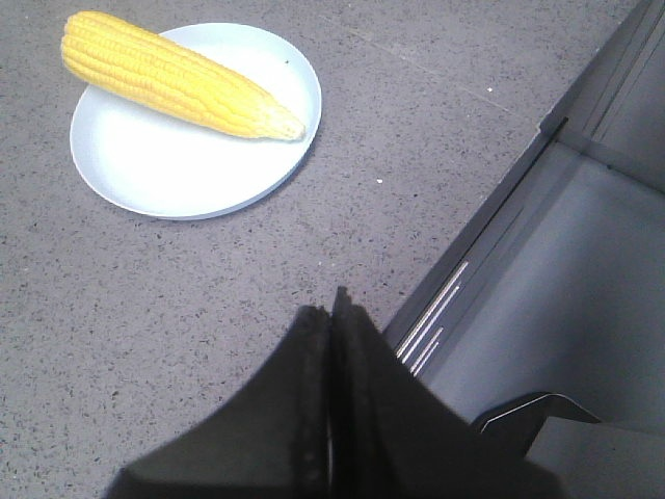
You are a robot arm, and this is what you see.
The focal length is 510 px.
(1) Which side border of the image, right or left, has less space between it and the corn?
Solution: left
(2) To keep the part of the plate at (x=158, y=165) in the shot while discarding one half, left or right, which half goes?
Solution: right
